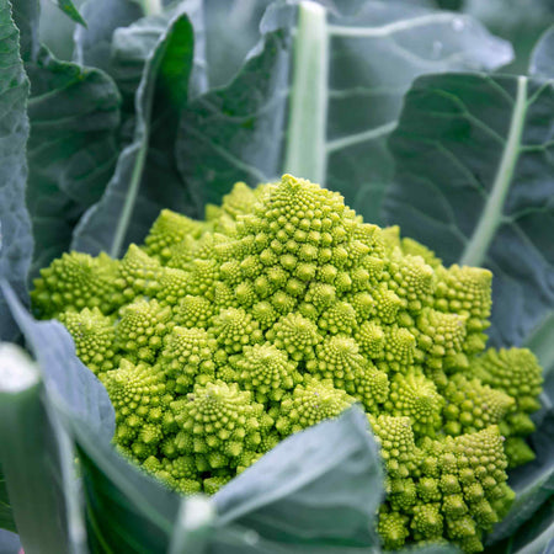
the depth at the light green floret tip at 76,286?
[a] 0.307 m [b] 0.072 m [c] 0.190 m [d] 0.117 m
[a]

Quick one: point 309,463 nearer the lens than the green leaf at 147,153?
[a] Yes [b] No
[a]

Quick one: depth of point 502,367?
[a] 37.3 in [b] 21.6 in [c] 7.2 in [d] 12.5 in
[d]

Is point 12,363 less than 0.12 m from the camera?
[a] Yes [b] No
[b]

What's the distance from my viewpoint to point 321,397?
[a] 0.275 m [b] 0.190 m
[a]

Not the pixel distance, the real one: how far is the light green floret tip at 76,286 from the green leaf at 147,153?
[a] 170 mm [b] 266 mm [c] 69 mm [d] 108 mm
[c]

